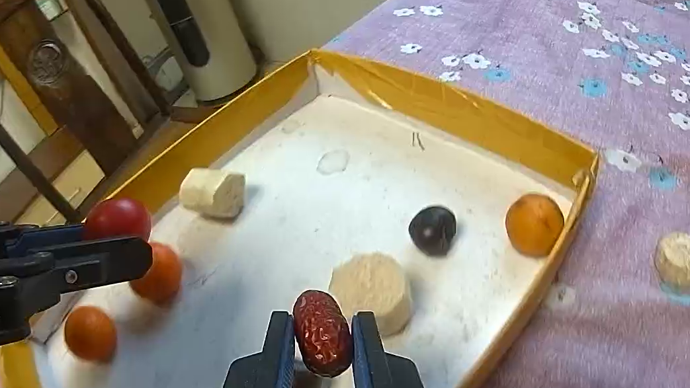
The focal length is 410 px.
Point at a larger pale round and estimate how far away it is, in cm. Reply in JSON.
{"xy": [370, 283], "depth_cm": 17.9}
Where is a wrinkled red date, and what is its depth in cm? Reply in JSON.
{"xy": [322, 333], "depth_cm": 11.2}
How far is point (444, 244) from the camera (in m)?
0.203
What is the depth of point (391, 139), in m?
0.274
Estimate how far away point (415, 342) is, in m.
0.184
